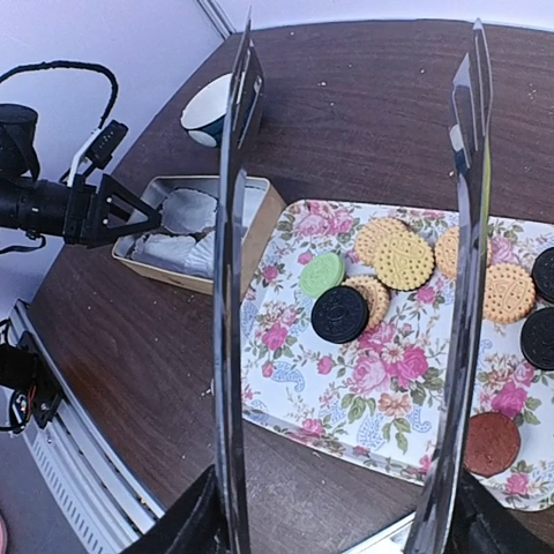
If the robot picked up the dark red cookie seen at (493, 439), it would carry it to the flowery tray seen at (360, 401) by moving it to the left in the frame.
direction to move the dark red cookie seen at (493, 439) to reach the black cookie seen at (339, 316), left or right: left
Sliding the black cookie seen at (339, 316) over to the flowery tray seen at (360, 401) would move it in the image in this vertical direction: down.
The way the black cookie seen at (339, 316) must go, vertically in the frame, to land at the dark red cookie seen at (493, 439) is down.
